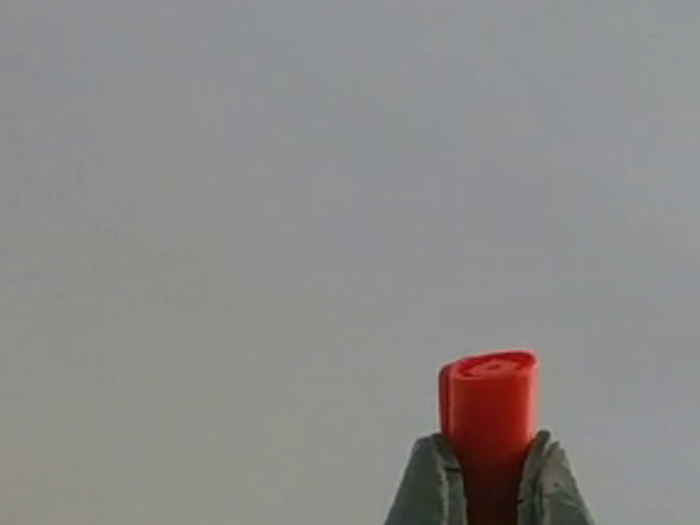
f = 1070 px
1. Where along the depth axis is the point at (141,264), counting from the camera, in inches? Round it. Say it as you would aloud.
thirty-two inches
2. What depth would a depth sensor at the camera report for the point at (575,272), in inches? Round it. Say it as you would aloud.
thirty-one inches
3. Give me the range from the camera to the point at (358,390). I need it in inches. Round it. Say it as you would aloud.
thirty-one inches
